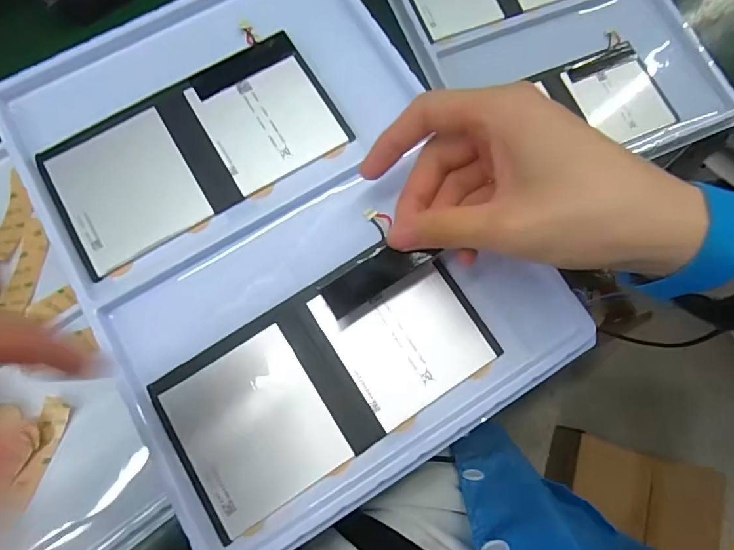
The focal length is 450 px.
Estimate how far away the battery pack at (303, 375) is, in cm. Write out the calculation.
Edges: (184, 468), (453, 282)
Actual size ~ 17.8 cm
Size in the image = sqrt((453 - 184)**2 + (468 - 282)**2) = 327 px
Distance from the camera = focal length * actual size / size in the image = 450 * 17.8 / 327 = 24.5 cm
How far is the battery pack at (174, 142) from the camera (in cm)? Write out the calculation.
Edges: (62, 220), (318, 80)
Actual size ~ 18.1 cm
Size in the image = sqrt((318 - 62)**2 + (220 - 80)**2) = 292 px
Distance from the camera = focal length * actual size / size in the image = 450 * 18.1 / 292 = 27.9 cm
